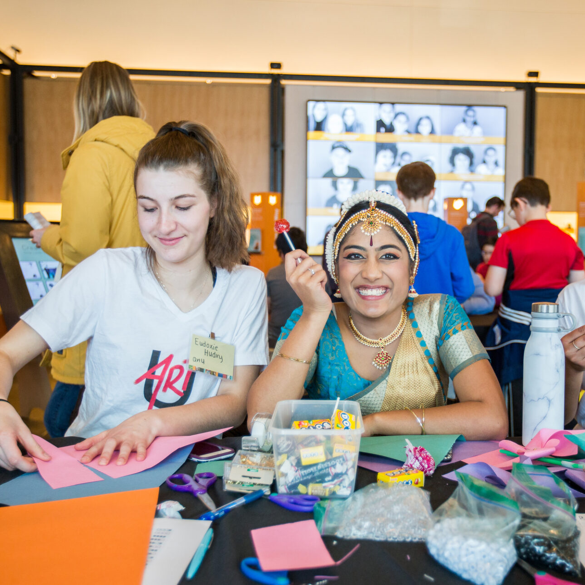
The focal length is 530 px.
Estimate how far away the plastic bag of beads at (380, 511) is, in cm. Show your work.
Edges: (314, 508), (431, 514)
Real span ~ 16.3 cm
Apparent span = sqrt((431 - 314)**2 + (514 - 508)**2) = 117 px
Distance = focal length * real span / apparent span = 530 * 16.3 / 117 = 73.8 cm
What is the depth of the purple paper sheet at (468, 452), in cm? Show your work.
Edges: (438, 464), (498, 446)
Real span ~ 13.2 cm
Apparent span = sqrt((498 - 438)**2 + (464 - 446)**2) = 63 px
Distance = focal length * real span / apparent span = 530 * 13.2 / 63 = 111.0 cm
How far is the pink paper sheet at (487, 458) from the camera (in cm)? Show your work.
Edges: (461, 460), (511, 468)
Real span ~ 9.7 cm
Apparent span = sqrt((511 - 461)**2 + (468 - 460)**2) = 51 px
Distance = focal length * real span / apparent span = 530 * 9.7 / 51 = 100.8 cm
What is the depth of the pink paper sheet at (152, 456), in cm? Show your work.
Edges: (60, 448), (230, 429)
Real span ~ 32.8 cm
Apparent span = sqrt((230 - 60)**2 + (448 - 429)**2) = 171 px
Distance = focal length * real span / apparent span = 530 * 32.8 / 171 = 101.7 cm
